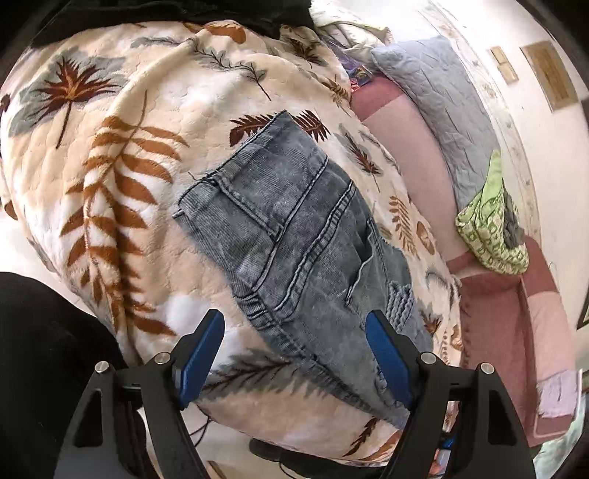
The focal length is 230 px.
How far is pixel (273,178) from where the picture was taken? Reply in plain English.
Pixel (273,178) sits 6.7 inches from the camera.
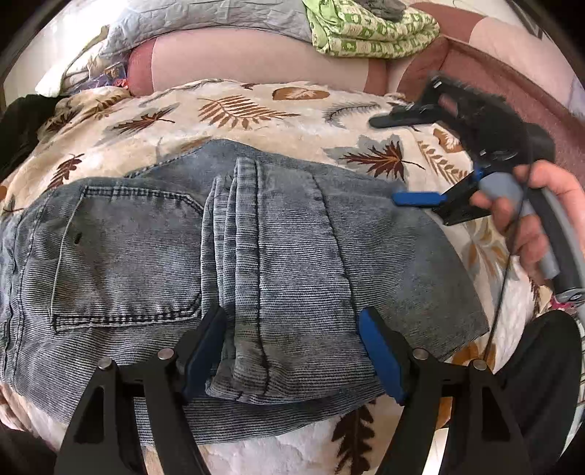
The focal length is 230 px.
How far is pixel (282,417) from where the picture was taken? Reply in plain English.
Pixel (282,417) sits 3.4 inches from the camera.
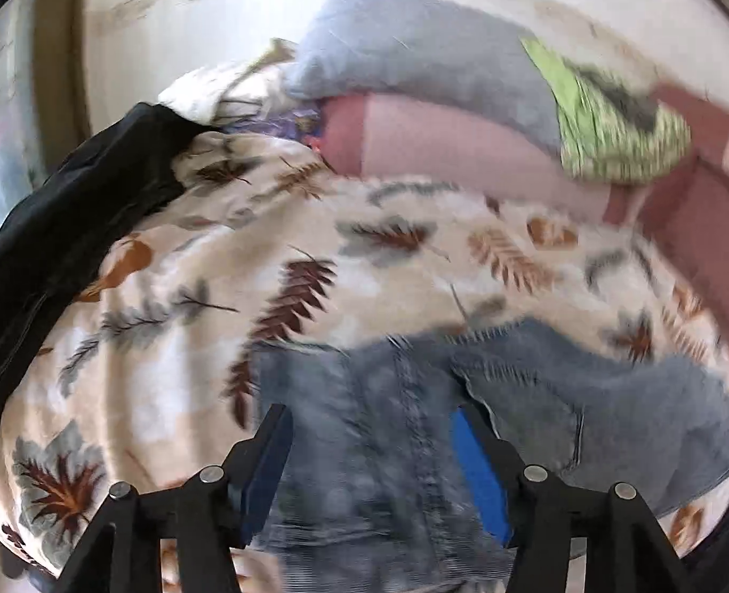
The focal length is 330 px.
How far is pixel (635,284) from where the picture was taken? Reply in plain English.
Pixel (635,284) sits 17.6 inches from the camera.
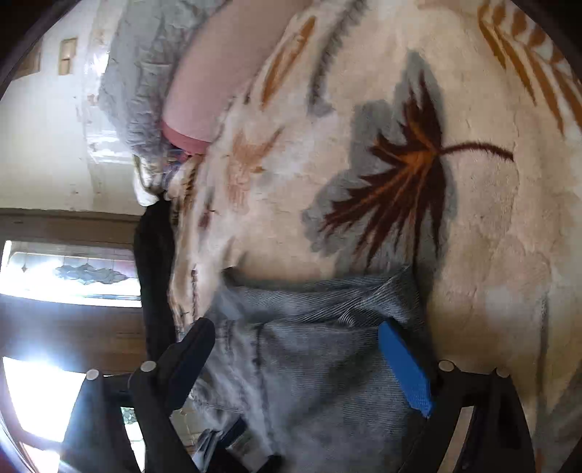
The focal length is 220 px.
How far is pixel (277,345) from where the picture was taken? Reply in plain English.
Pixel (277,345) sits 6.1 inches from the camera.
